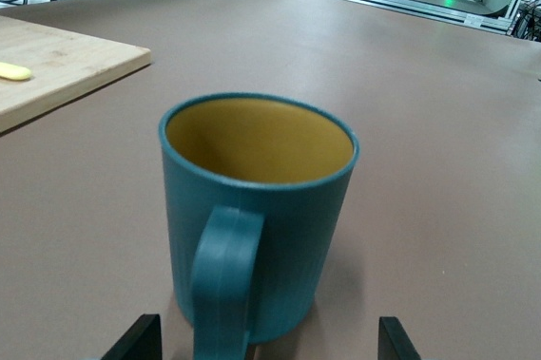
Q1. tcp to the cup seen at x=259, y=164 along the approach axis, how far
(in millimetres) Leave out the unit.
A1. 39

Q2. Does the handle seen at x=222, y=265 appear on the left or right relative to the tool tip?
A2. left

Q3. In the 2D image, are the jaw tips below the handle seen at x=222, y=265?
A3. yes

